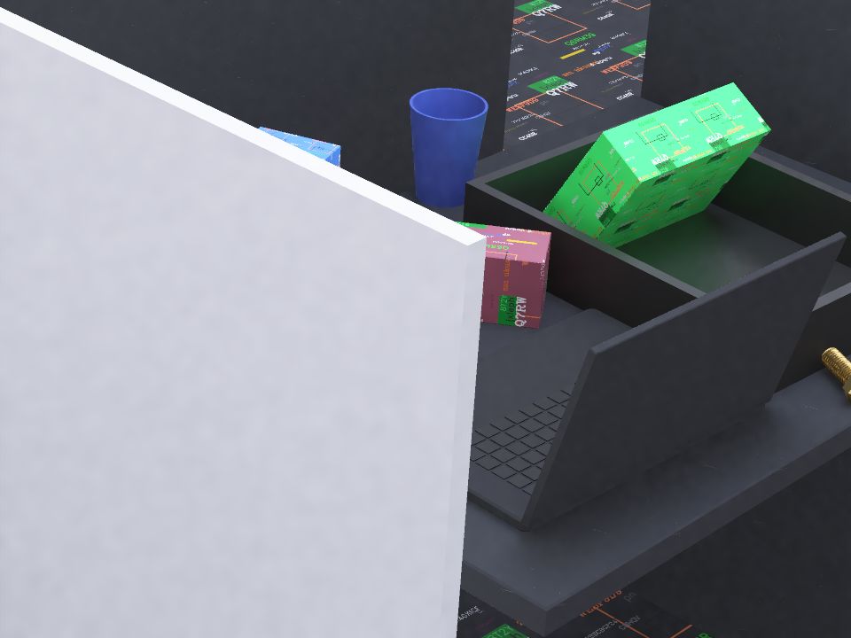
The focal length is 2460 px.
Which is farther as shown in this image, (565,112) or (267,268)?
(565,112)

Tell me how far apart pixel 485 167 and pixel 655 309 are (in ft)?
1.375

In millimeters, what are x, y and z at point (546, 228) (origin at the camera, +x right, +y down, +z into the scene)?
(121, -91, 2464)

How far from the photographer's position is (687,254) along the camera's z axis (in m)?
2.575

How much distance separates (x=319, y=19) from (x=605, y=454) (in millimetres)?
855

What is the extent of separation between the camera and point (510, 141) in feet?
14.692

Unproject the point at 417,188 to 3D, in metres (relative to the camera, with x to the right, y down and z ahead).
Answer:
(-0.008, -0.141, 2.653)

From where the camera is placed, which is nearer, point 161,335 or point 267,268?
point 267,268

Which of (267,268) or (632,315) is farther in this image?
(632,315)

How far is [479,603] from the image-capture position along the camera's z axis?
3.218 meters

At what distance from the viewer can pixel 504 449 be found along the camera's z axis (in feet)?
7.225

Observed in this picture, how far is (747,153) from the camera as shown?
2.586 m

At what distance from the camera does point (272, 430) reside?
1951 mm

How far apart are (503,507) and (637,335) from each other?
0.711ft

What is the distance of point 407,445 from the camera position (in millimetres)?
1841

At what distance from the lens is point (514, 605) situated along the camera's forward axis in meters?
2.040

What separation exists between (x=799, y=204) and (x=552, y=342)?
37.6 cm
